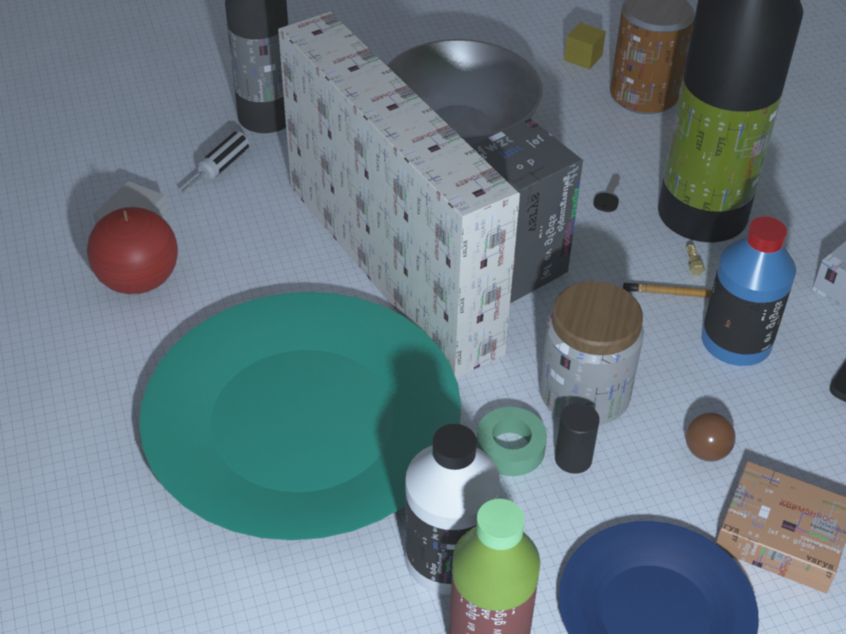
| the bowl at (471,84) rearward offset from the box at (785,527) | 15.8 in |
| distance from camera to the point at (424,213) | 39.8 in |
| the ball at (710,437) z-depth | 39.6 in |
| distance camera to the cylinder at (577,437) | 39.0 in |
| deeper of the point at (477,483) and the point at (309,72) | the point at (309,72) |
